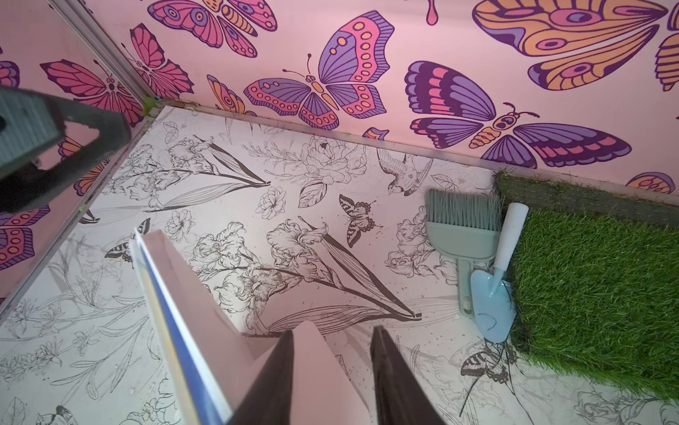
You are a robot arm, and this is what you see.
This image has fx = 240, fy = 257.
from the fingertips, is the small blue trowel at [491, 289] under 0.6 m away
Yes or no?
Yes.
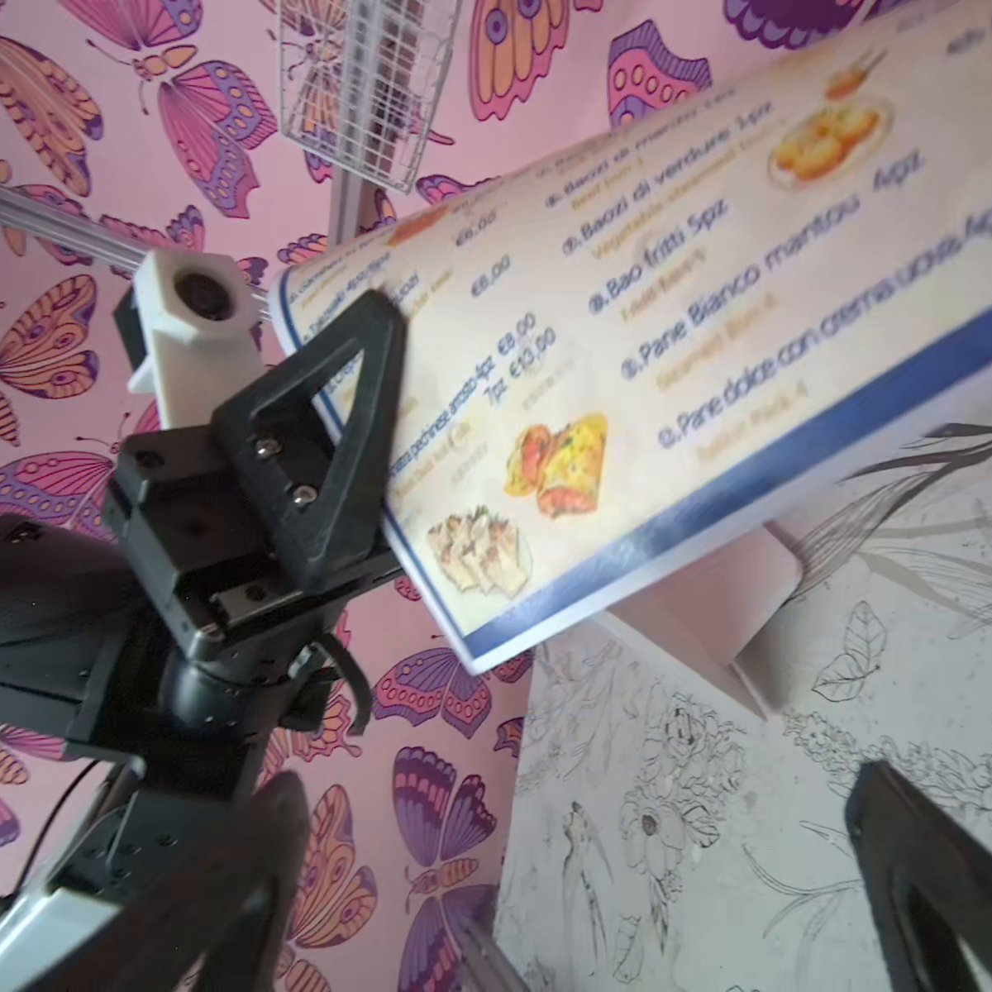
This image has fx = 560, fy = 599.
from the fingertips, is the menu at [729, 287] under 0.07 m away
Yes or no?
No.
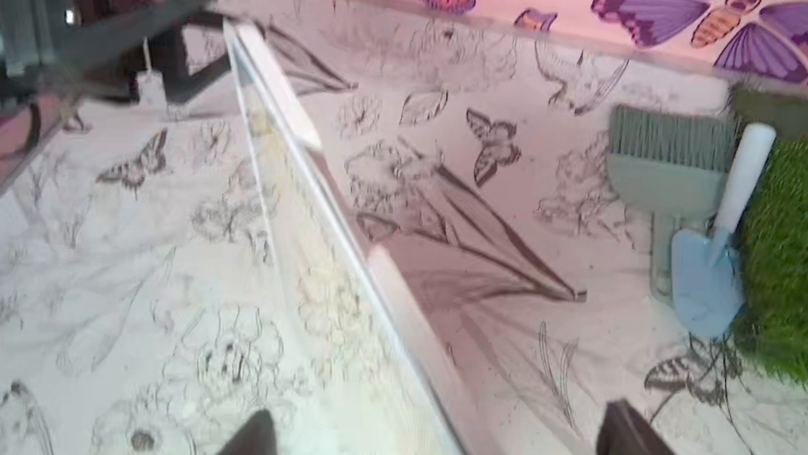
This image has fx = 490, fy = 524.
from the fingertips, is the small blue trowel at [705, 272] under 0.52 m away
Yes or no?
Yes.
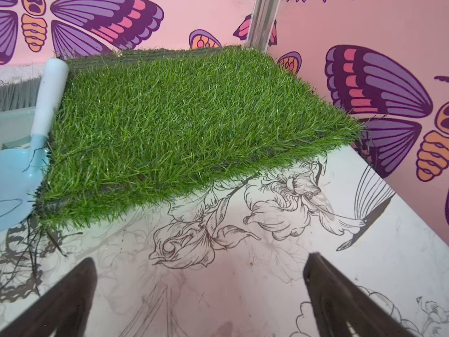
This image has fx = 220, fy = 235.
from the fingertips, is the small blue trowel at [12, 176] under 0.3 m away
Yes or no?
Yes.
